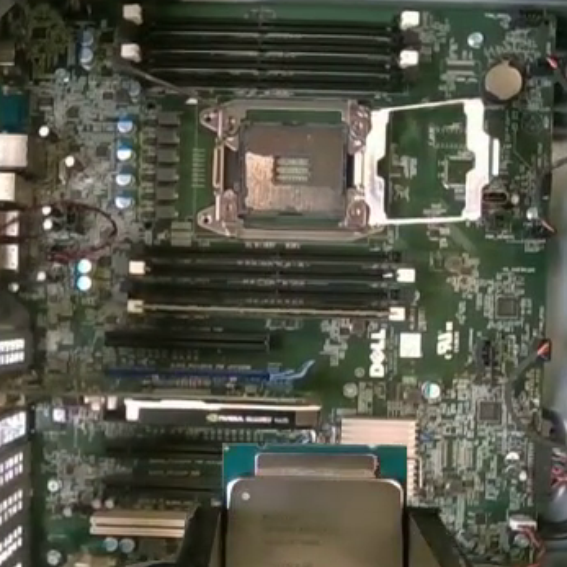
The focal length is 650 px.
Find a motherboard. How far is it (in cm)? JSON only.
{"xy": [286, 242], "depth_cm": 35.9}
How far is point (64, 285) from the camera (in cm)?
36.0
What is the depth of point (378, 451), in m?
0.165
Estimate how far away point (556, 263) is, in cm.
37.5
